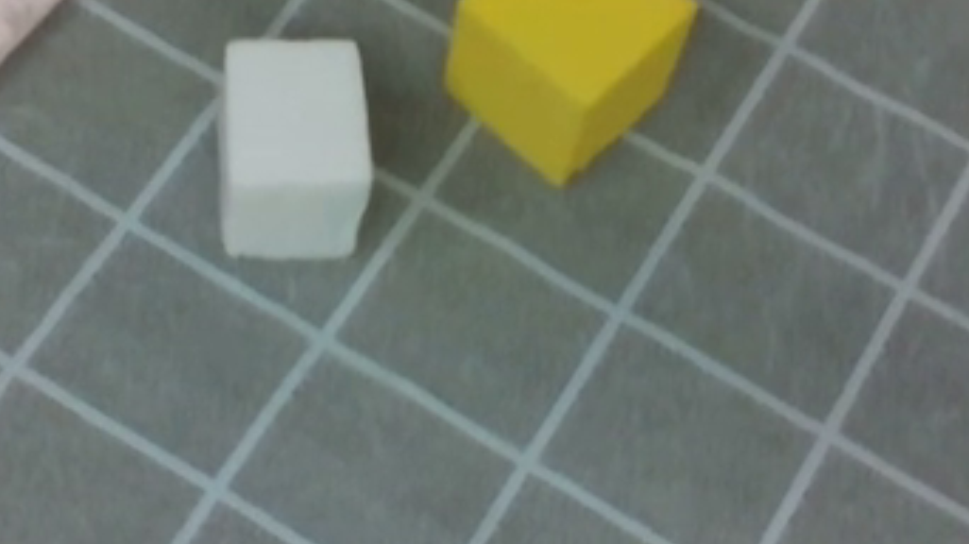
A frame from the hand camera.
**width of the white cube? Roughly is fine. Tell me briefly.**
The white cube: about 3 centimetres.

**What is the true length of the white cube, not its size in pixels? Roughly is fine. Tell me briefly.**
About 5 centimetres, I think.

**How far does the white cube lie from the point of view of this shot? Roughly is fine. Tell me briefly.**
Maybe 33 centimetres.

